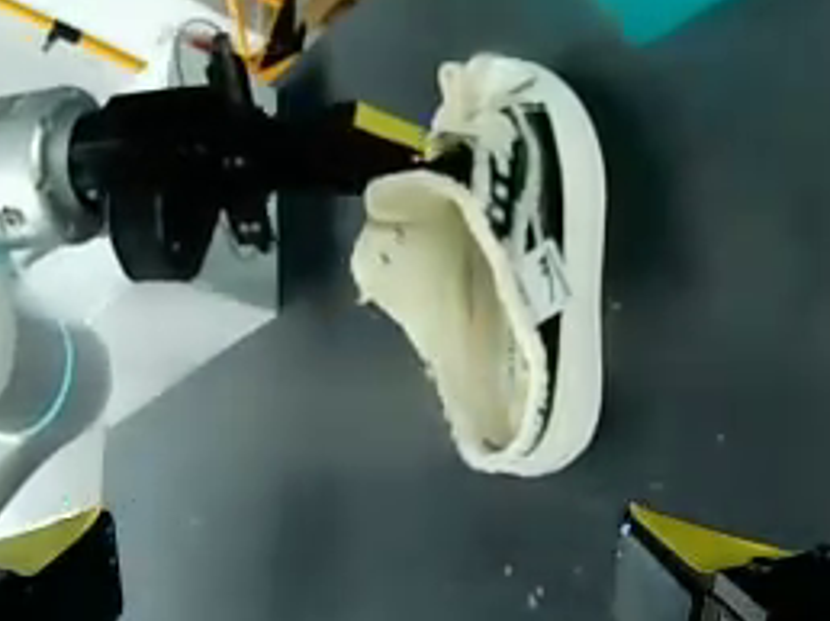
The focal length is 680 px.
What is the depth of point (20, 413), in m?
0.382
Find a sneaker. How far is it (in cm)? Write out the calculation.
Pixel: (448, 259)
Edge pixels: (352, 262), (599, 267)
Span in the image = √((599 - 352)² + (267 - 262)²) = 247 px
Real span ≈ 13.8 cm
Distance = focal length × real span / span in the image = 680 × 13.8 / 247 = 38.0 cm
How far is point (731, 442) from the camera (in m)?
0.285
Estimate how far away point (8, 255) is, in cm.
37.3
